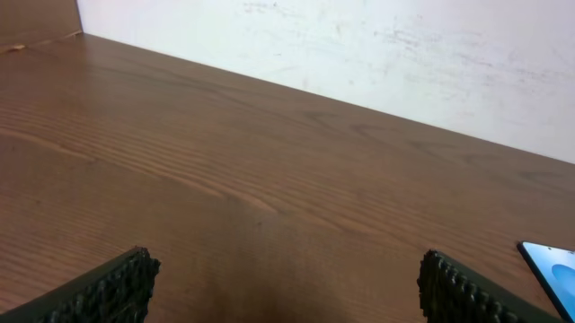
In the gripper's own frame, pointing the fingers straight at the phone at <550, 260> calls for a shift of 30 centimetres right and 18 centimetres down.
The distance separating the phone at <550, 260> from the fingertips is 40 centimetres.
